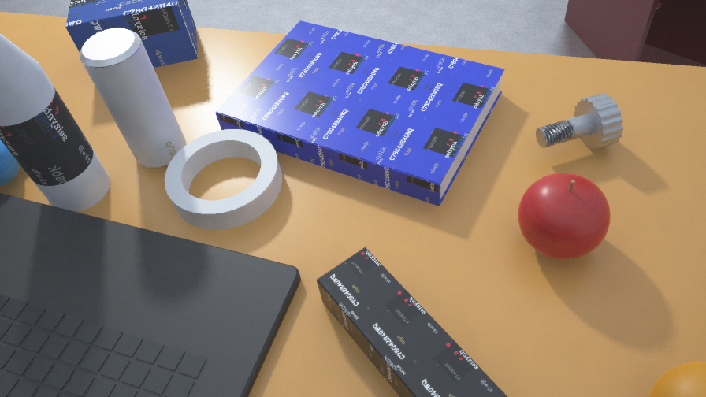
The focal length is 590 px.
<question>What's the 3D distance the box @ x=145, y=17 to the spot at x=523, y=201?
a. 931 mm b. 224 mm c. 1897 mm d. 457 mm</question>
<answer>d.</answer>
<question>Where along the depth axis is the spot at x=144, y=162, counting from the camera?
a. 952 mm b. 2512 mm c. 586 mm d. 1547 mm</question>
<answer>c.</answer>
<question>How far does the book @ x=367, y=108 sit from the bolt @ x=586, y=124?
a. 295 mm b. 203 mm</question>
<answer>b.</answer>
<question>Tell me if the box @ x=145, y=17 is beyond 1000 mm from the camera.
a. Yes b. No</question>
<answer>b.</answer>
